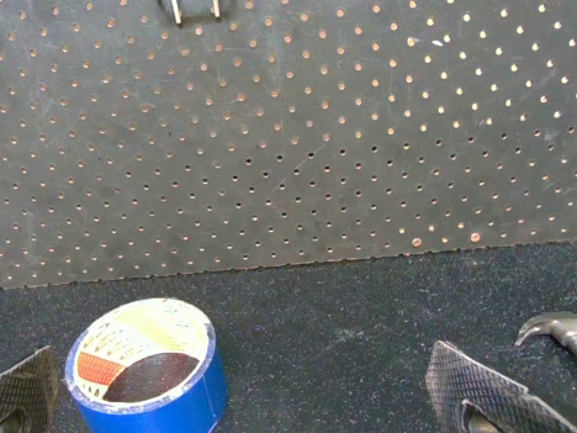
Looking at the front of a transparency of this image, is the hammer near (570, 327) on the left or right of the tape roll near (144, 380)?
Right.

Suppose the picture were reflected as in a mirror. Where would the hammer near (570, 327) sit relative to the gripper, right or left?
Left.

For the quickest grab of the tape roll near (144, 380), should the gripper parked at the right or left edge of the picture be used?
Left.

